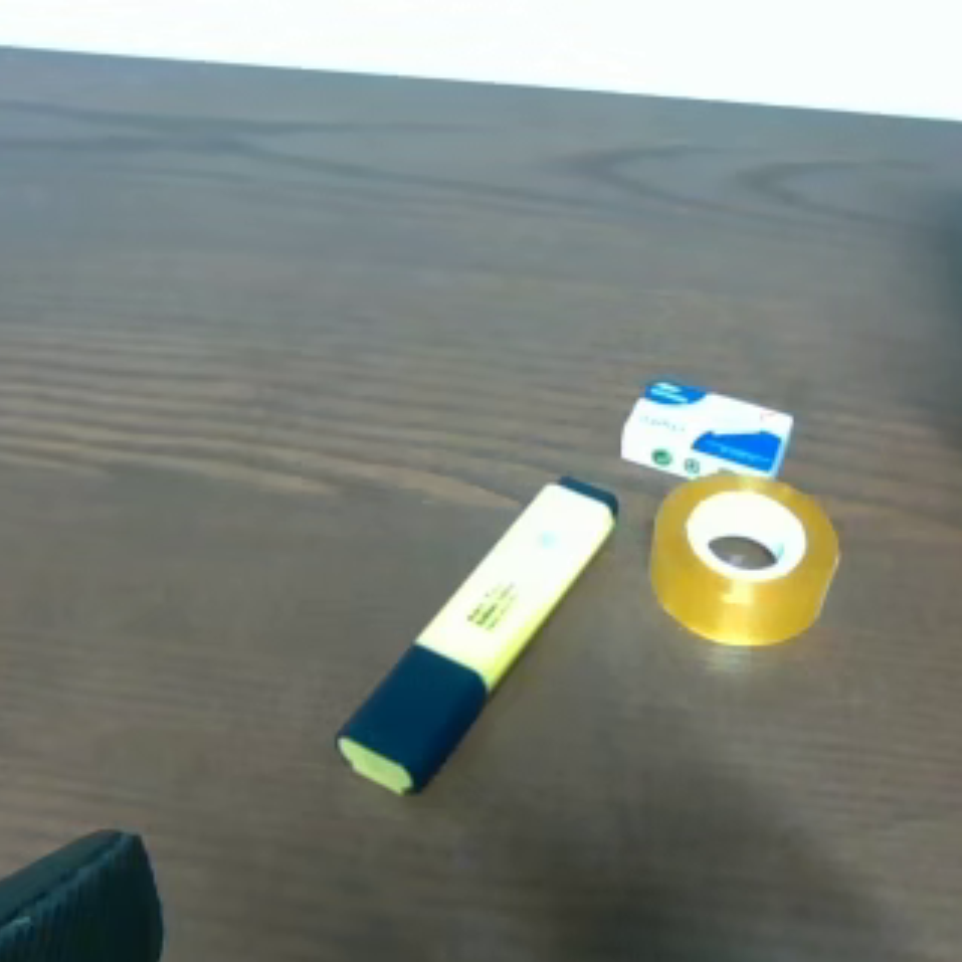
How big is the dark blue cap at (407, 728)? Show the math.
True size ≈ 3.6 cm
Endpoints: (367, 777), (460, 666)
Size in pixels = √((460 − 367)² + (777 − 666)²) = 145 px
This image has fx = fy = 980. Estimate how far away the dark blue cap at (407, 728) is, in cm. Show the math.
Distance from the camera = focal length × true size / size in pixels = 980 × 3.6 / 145 = 24.3 cm
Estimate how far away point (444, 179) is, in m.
0.479
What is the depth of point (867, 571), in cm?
31.1
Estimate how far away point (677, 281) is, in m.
0.424
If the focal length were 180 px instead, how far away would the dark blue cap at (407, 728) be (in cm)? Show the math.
Distance from the camera = focal length × true size / size in pixels = 180 × 3.6 / 145 = 4.5 cm
